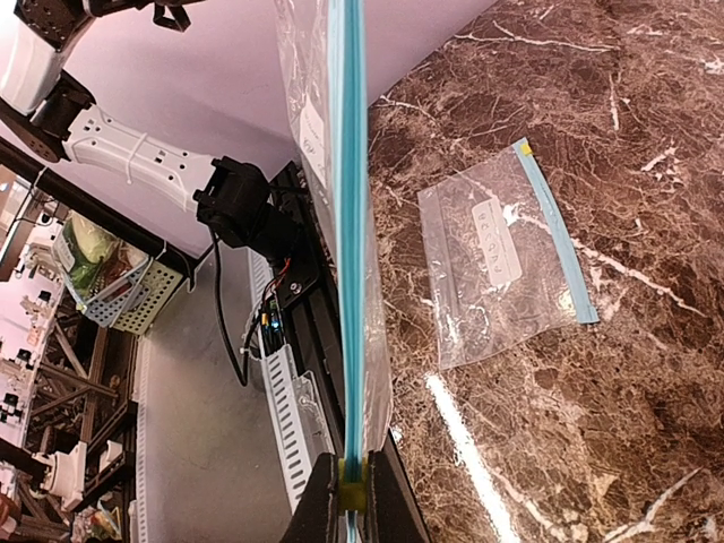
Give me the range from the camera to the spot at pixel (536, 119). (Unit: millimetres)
Roughly 346 millimetres from the viewpoint.
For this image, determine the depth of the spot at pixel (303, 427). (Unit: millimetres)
358 millimetres from the camera.
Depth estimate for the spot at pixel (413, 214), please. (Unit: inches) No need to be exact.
The depth is 16 inches.
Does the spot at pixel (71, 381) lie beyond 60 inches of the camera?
yes
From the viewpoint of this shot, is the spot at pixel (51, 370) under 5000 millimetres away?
yes
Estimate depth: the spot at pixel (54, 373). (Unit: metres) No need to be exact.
Somewhere near 2.56 metres.
